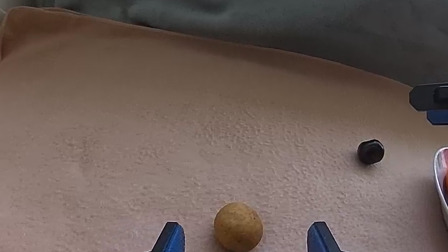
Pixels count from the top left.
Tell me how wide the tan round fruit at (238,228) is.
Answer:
My estimate is 2.9cm.
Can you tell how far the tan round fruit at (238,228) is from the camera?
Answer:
Maybe 15.1cm.
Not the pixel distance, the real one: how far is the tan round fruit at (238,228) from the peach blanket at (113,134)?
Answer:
Best guess: 11.6cm.
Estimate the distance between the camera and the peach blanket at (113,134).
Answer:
Depth: 19.4cm.
